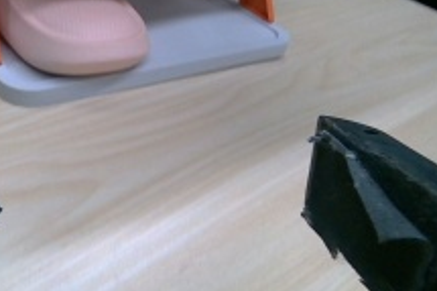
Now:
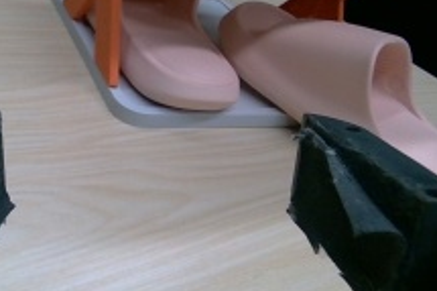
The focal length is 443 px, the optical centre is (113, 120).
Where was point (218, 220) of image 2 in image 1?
[133, 205]
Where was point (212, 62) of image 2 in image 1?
[111, 12]
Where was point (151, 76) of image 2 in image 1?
[37, 43]
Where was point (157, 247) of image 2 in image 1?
[53, 259]
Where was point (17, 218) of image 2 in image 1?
out of view
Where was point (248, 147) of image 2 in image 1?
[170, 105]
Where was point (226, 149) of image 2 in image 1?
[143, 113]
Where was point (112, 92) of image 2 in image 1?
out of view
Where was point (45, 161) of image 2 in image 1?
out of view
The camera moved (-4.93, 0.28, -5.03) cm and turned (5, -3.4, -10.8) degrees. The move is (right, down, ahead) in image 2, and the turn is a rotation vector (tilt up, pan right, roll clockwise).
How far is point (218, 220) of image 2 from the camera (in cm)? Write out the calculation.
Match in image 1: (133, 205)
Lens distortion: small
Without the rotation = (133, 205) rotated by (-5, 3.4, 10.8) degrees = (140, 251)
Parallax in x = 140 - 218 = -78 px
Pixels from centre = 140 - 113 = 27 px
Depth = (focal length · move right - pixels from centre · move ahead) / parallax = (443 · (-4.93) - 27 · (-5.03)) / (-78) = (-2183.99 - (-135.81)) / (-78) = -2048.18 / (-78) = 26.3 cm
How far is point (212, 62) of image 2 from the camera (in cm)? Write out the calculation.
Match in image 1: (111, 12)
Lens distortion: small
Without the rotation = (111, 12) rotated by (-5, 3.4, 10.8) degrees = (153, 56)
Parallax in x = 153 - 212 = -59 px
Pixels from centre = 153 - 113 = 40 px
Depth = (focal length · move right - pixels from centre · move ahead) / parallax = (443 · (-4.93) - 40 · (-5.03)) / (-59) = (-2183.99 - (-201.2)) / (-59) = -1982.79 / (-59) = 33.6 cm
